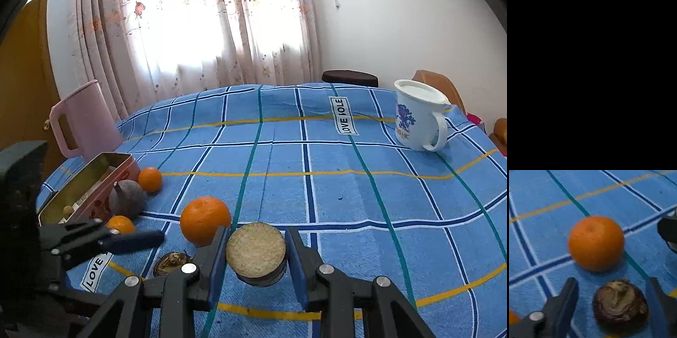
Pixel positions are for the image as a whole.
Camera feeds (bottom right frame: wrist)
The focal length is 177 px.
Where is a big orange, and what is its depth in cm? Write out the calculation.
Pixel: (595, 242)
Edge pixels: (568, 241), (623, 246)
Span in the image = √((623 − 568)² + (246 − 241)²) = 55 px
True span ≈ 4.4 cm
Depth = focal length × true span / span in the image = 177 × 4.4 / 55 = 14.2 cm
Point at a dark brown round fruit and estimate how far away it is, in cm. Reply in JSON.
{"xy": [620, 307], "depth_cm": 10.8}
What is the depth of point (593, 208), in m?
0.206
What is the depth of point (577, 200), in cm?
21.6
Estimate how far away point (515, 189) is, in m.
0.231
